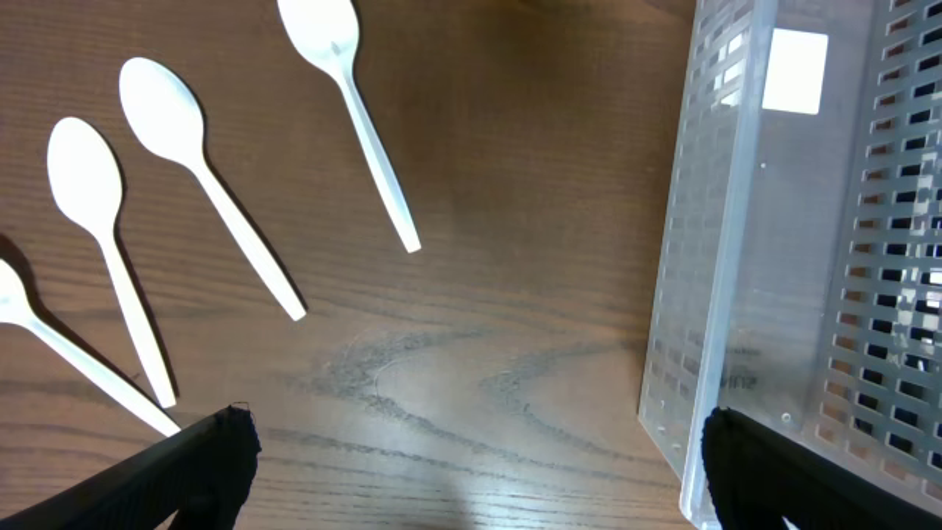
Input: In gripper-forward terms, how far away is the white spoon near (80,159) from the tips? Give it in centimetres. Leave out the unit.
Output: 18.9
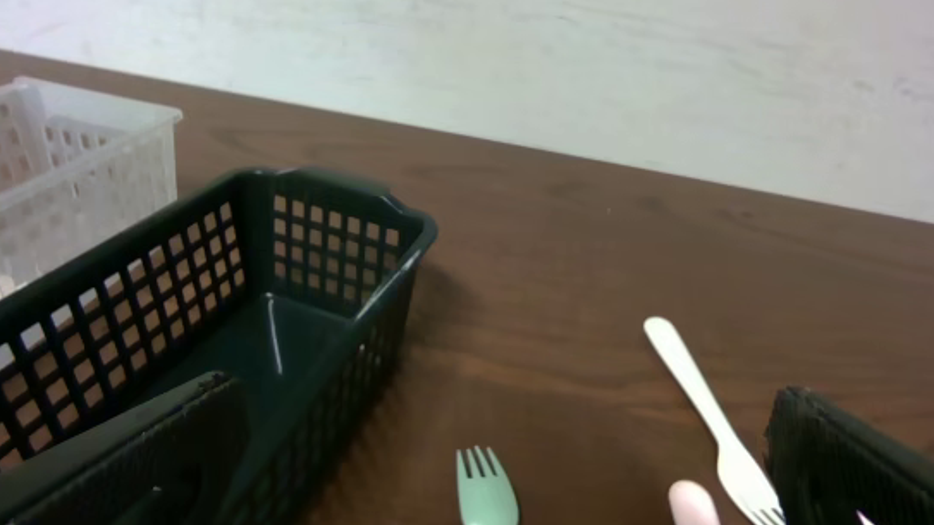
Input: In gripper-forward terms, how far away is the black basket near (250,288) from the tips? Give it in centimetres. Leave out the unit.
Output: 21.7
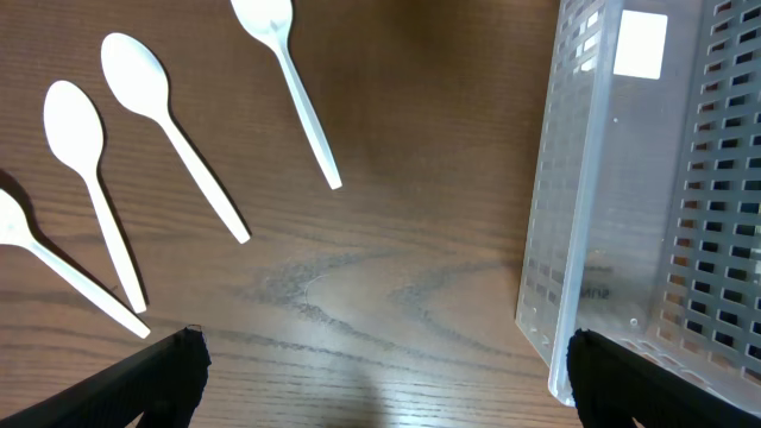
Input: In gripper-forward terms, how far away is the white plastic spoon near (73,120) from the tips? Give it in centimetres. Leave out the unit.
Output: 19.4
